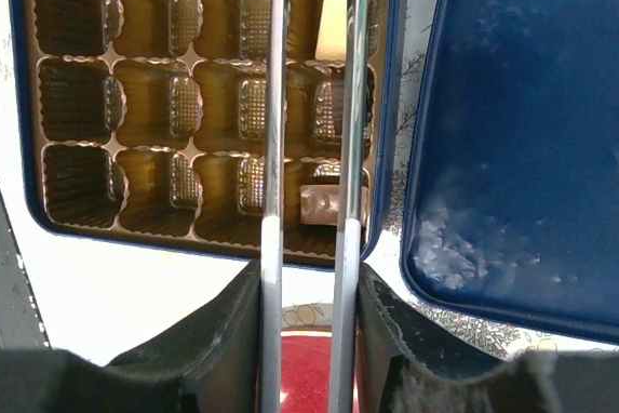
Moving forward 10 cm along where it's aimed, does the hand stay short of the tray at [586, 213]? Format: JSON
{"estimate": false}
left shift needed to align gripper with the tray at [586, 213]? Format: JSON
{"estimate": false}
